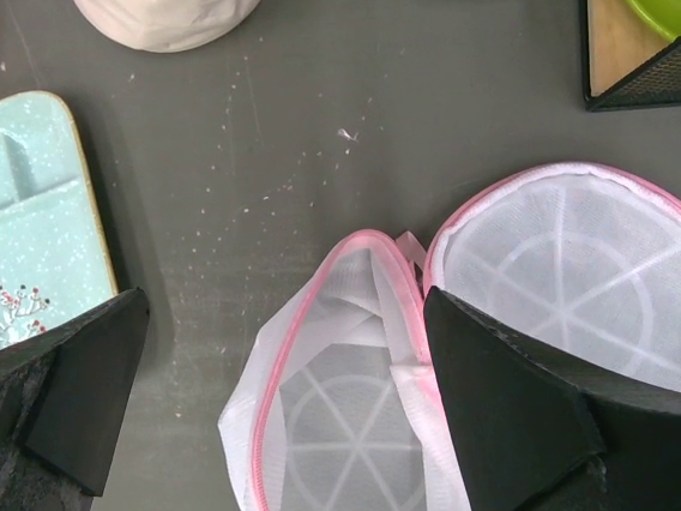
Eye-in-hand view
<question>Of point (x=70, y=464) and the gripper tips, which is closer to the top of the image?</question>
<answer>The gripper tips are nearer the top of the image than point (x=70, y=464).</answer>
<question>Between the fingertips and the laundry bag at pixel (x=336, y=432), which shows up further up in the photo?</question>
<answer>The fingertips are further up in the photo.</answer>
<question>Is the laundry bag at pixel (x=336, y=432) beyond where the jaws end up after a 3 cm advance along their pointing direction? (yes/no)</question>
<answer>No.</answer>
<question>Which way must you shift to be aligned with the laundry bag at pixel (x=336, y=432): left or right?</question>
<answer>To reach the laundry bag at pixel (x=336, y=432), the hand has to go right.</answer>
